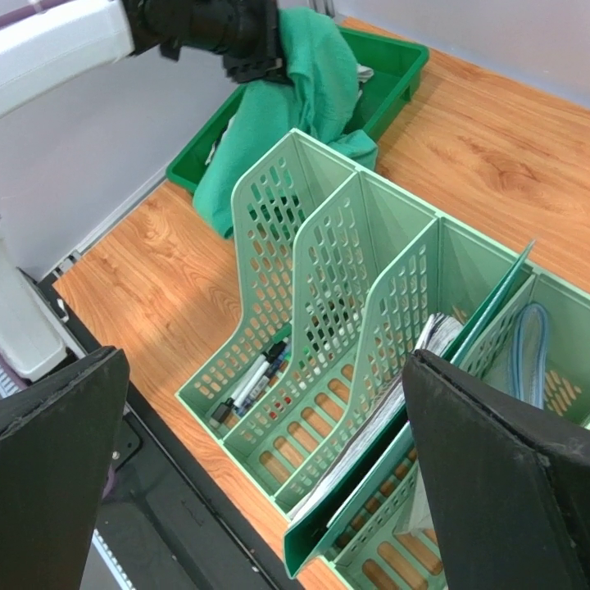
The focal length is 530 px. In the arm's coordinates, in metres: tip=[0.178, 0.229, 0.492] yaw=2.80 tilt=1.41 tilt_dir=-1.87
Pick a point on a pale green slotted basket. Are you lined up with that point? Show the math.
Pale green slotted basket: at (355, 267)
Going straight down, the gripper lands at: (344, 474)
Gap right in the picture ≈ 0.008 m
Gap up in the picture ≈ 0.225 m
Picture right, in the arm's axes = (cos(yaw), sin(yaw)) = (cos(2.80), sin(2.80)) = (-0.942, 0.335)
Picture up, in the arm's axes = (-sin(yaw), cos(yaw)) = (-0.335, -0.942)
Move = gap right × picture right + gap up × picture up = 0.008 × (-0.942, 0.335) + 0.225 × (-0.335, -0.942) = (-0.083, -0.209) m
New position = tip + move = (0.178, 0.229) + (-0.083, -0.209) = (0.095, 0.020) m
Distance to move = √((-0.083)² + (-0.209)²) = 0.225 m
Lined up (within 0.02 m)? 0.225 ≥ 0.02, so no
